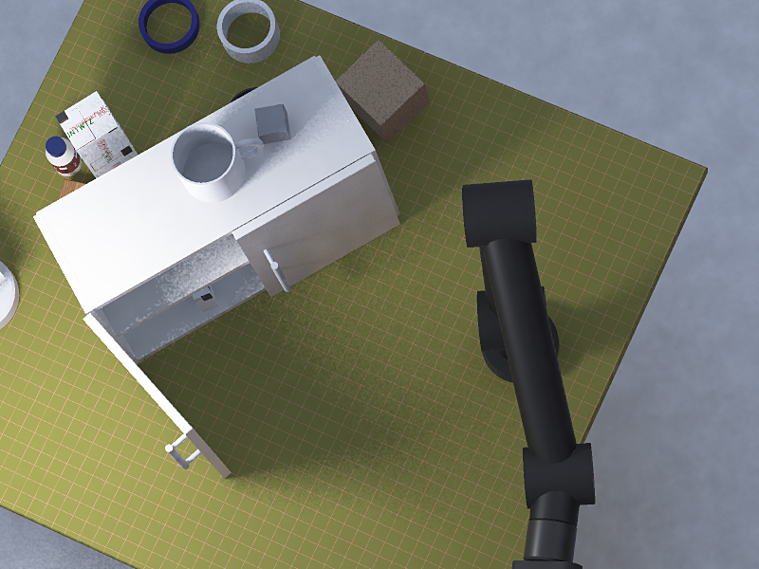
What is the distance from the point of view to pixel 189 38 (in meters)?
4.464

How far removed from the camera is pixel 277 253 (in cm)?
419.6

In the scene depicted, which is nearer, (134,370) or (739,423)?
(134,370)

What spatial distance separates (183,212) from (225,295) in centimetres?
32.4

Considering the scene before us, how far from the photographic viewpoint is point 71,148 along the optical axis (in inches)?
172.99

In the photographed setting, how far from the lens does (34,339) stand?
4394mm

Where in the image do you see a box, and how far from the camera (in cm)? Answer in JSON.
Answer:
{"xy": [383, 91], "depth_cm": 433.7}

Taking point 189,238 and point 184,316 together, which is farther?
point 184,316

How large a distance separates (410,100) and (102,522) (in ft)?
2.580

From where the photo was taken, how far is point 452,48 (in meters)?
5.375

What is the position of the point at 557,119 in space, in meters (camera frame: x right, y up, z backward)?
(0.272, 0.252, -4.389)

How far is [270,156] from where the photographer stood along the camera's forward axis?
4073 millimetres

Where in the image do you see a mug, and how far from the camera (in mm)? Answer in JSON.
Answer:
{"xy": [211, 161], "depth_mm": 4077}

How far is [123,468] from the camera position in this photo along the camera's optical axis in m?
4.328

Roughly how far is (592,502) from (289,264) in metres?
0.590

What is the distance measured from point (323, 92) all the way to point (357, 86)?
0.856 ft

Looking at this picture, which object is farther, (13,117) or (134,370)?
(13,117)

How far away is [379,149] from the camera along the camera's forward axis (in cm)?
440.9

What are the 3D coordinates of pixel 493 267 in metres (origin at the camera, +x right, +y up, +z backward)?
(0.159, 0.023, -3.988)
